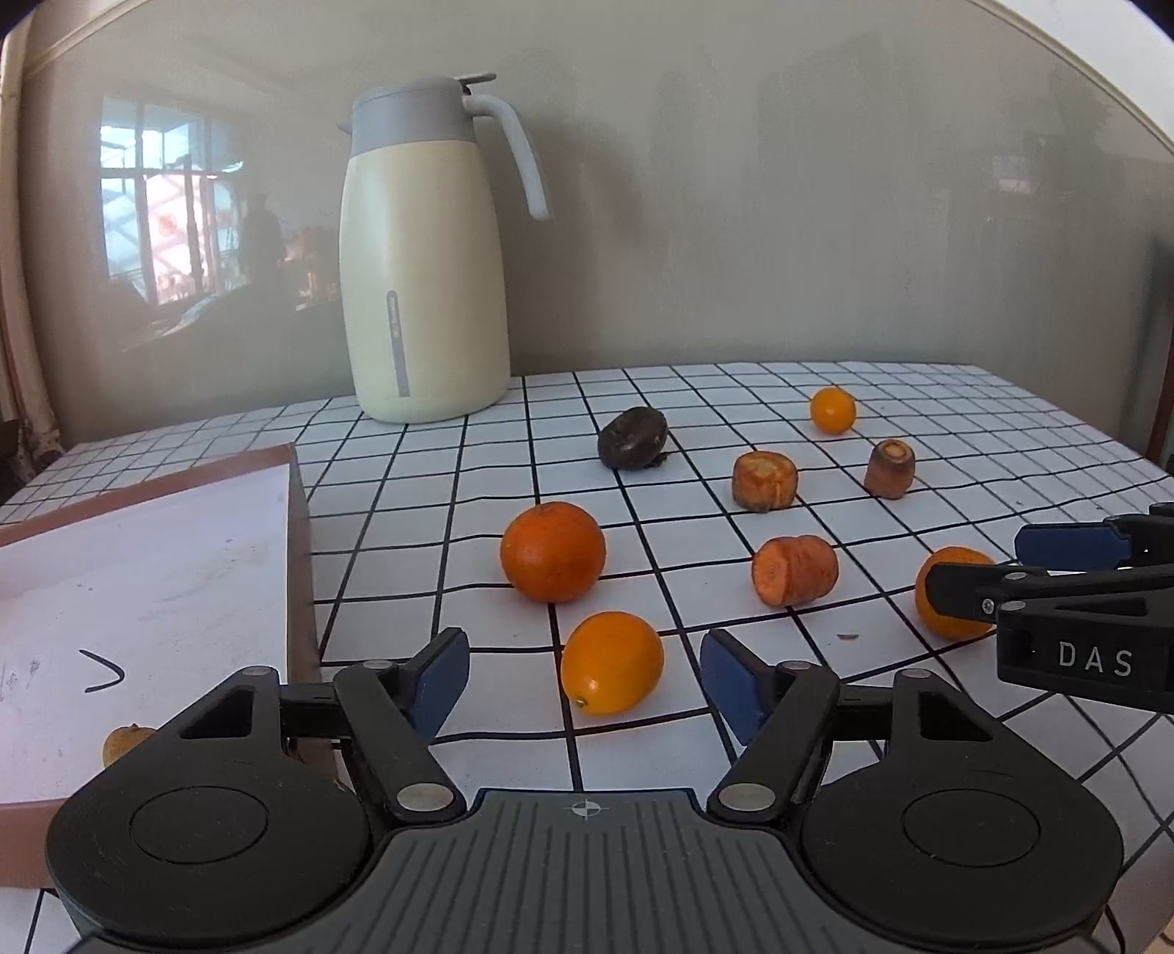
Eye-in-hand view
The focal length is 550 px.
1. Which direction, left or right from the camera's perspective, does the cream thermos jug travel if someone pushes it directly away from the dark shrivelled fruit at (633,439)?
left
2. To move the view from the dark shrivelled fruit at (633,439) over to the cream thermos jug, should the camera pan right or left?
left
